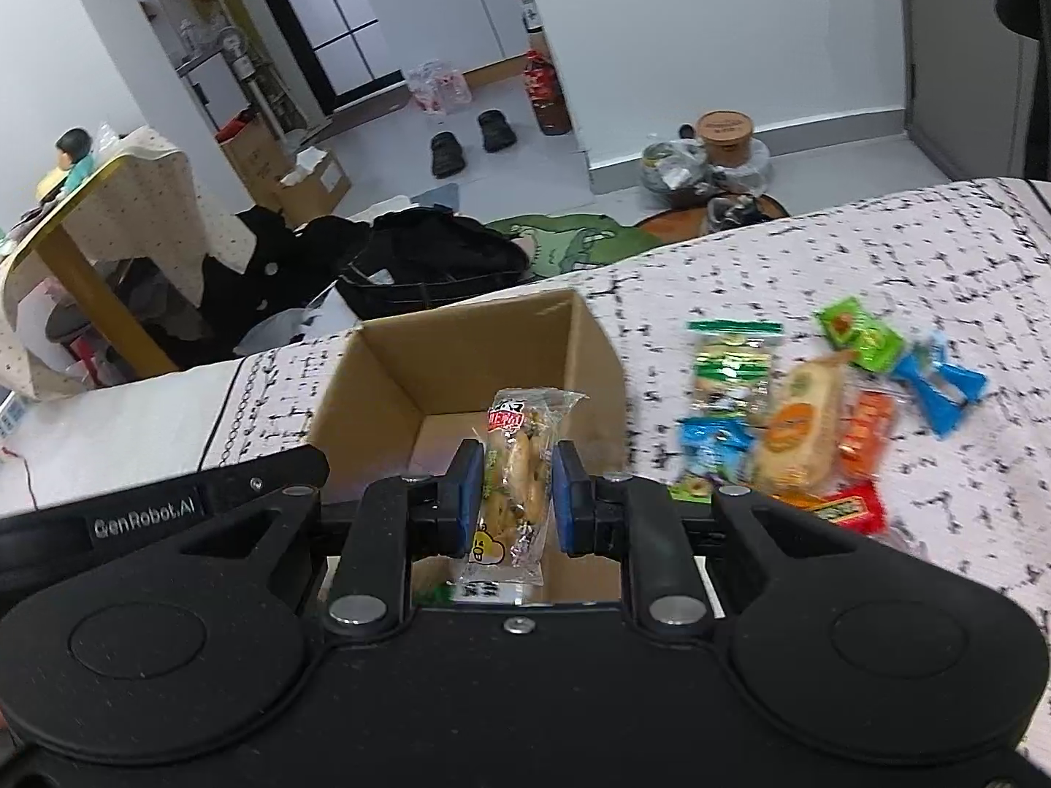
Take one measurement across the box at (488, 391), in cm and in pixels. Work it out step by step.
True size ≈ 18.3 cm
Edges: (318, 409), (623, 377)
Size in pixels = sqrt((623 - 318)^2 + (409 - 377)^2) = 307 px
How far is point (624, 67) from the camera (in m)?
1.201
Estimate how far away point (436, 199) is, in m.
1.683
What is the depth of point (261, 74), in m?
2.636
